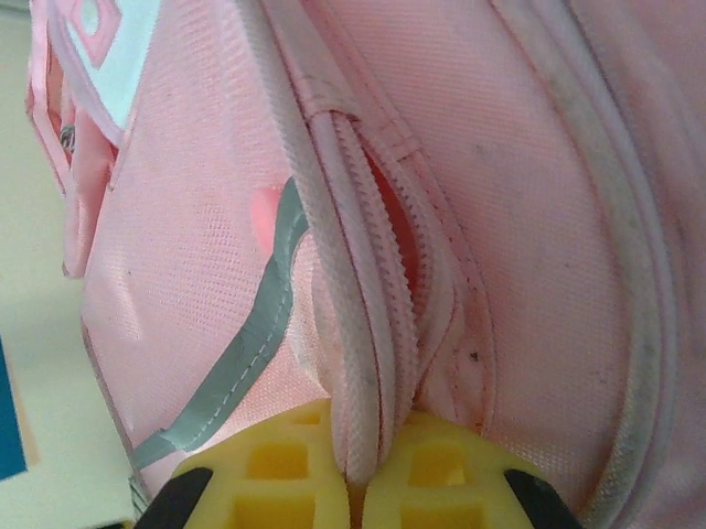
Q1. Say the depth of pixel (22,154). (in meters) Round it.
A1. Looks like 0.59 meters.

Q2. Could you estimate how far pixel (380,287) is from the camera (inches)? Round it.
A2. Looks like 3 inches.

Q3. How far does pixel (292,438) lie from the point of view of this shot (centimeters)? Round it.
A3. Roughly 7 centimeters from the viewpoint.

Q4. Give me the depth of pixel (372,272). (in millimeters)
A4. Looks like 66 millimeters.

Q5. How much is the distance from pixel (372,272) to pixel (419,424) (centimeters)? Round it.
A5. ~3 centimeters

